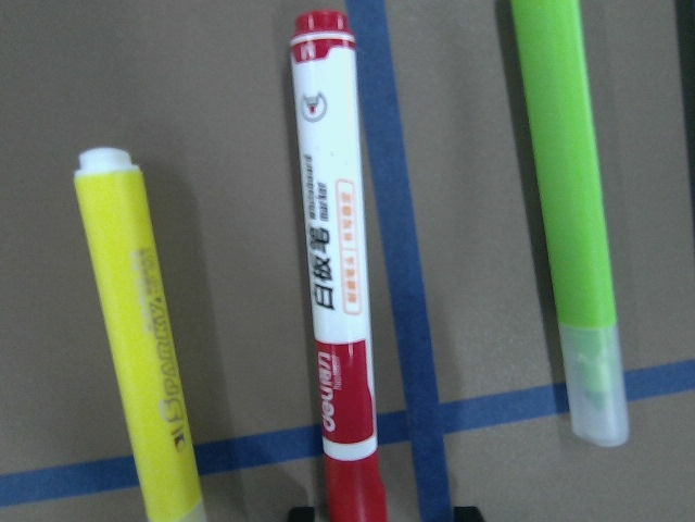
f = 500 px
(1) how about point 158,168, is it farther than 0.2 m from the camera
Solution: Nope.
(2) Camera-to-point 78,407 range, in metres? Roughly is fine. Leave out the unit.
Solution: 0.14
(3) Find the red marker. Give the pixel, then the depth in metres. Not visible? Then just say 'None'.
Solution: 333,273, 0.13 m
